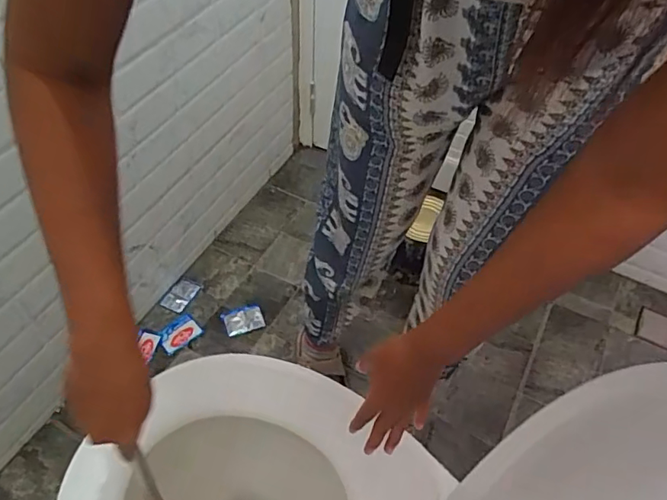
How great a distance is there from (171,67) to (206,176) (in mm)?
296

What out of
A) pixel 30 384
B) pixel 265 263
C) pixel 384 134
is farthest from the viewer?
pixel 265 263

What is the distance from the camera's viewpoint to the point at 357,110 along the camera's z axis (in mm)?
597

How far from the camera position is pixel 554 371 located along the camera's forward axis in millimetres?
1154

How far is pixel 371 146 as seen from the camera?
61.3 cm

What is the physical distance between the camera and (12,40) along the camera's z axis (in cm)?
33.8

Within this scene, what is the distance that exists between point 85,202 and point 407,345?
299 millimetres

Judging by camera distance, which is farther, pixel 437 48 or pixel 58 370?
pixel 58 370

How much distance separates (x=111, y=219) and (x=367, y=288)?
54.5cm

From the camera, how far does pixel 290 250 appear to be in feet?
4.37

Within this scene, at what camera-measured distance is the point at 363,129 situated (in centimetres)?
60.3

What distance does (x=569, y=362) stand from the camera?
1177 millimetres

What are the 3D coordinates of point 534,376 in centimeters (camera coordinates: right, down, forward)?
(42.3, 26.6, 114.5)

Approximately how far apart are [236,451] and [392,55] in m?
0.51

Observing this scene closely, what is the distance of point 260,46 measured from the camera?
1.18 m

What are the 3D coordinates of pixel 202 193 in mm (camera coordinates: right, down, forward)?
(-302, -131, 1205)

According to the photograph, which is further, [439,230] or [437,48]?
[439,230]

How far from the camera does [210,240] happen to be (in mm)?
1312

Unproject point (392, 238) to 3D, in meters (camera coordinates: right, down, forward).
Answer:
(0.078, -0.016, 0.720)

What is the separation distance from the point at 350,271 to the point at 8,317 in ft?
1.81

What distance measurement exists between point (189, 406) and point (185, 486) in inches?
3.97

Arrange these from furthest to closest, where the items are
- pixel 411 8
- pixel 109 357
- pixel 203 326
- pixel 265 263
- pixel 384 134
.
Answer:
1. pixel 265 263
2. pixel 203 326
3. pixel 384 134
4. pixel 411 8
5. pixel 109 357
